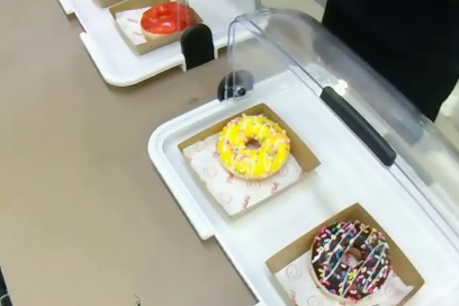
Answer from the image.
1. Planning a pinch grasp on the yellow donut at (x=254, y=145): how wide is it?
~9.3 cm
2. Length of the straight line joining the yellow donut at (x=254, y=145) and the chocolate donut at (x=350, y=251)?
~18.6 cm
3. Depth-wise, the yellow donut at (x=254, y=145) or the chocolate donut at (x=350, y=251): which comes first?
the chocolate donut
